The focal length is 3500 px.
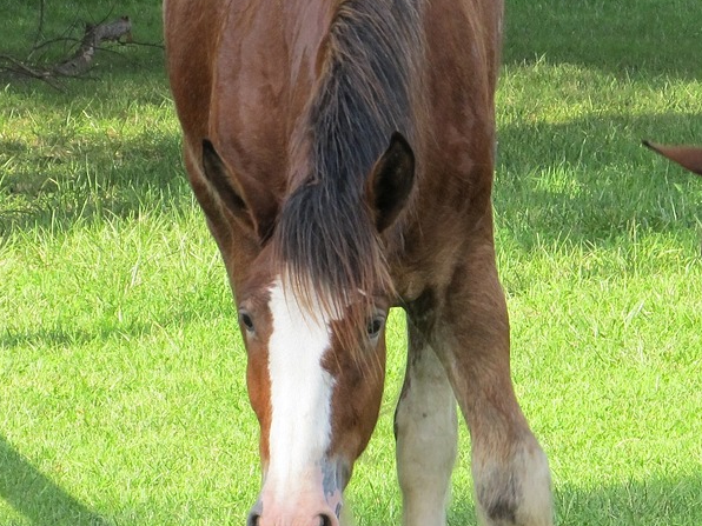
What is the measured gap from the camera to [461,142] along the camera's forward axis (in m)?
8.68

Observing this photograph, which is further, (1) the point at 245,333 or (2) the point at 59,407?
(2) the point at 59,407

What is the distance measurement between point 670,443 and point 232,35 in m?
5.77

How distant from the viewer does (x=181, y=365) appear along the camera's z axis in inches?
642

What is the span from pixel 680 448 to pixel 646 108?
9.02m

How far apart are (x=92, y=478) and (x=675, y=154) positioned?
389cm

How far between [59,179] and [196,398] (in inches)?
220

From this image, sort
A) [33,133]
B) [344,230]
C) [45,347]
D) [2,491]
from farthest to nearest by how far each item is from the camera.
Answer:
[33,133] > [45,347] > [2,491] > [344,230]

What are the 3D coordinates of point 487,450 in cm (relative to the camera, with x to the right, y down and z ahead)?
(34, 46, 863)

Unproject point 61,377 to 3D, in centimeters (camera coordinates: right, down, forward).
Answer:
(-133, 53, 1616)

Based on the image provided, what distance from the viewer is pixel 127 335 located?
17.0 m

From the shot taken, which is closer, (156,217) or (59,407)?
(59,407)

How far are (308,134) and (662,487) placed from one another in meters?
5.72

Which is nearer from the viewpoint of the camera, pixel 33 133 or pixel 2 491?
pixel 2 491

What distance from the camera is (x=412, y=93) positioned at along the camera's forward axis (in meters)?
8.27

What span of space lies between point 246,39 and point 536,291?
8.85m

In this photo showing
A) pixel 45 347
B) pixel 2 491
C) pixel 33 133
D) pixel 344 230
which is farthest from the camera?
pixel 33 133

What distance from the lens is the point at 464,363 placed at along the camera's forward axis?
8691mm

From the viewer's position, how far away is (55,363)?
16.4 meters

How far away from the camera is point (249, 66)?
8.71 metres

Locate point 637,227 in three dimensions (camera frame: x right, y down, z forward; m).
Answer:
(1.53, -0.19, 18.73)

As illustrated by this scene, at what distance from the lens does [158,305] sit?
57.6ft

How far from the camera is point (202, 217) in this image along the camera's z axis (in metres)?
19.3
